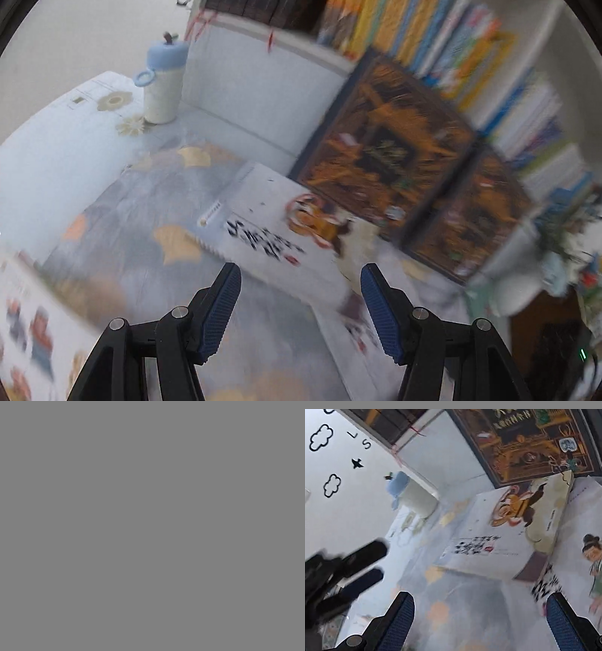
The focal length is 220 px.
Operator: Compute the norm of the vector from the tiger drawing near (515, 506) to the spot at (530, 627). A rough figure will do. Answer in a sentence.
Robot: The Euclidean distance from the tiger drawing near (515, 506) to the spot at (530, 627) measures 19 centimetres.
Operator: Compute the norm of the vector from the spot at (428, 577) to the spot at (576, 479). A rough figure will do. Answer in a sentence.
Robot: The Euclidean distance from the spot at (428, 577) to the spot at (576, 479) measures 30 centimetres.
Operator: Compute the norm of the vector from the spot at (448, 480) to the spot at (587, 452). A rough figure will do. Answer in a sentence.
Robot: The Euclidean distance from the spot at (448, 480) to the spot at (587, 452) measures 40 centimetres.
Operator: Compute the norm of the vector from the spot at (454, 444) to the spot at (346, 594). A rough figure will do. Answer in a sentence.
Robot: The Euclidean distance from the spot at (454, 444) to the spot at (346, 594) measures 37 centimetres.
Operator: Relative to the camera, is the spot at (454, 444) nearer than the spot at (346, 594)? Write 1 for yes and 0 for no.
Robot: 0
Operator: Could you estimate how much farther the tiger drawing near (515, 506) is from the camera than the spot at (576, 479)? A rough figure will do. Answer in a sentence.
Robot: Taking the spot at (576, 479) as the reference, the tiger drawing near (515, 506) is farther away by 7 centimetres.
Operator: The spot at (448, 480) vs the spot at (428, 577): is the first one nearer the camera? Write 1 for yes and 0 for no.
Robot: 0
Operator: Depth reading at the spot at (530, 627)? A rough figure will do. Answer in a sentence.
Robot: The camera sees the spot at (530, 627) at a depth of 20 centimetres.
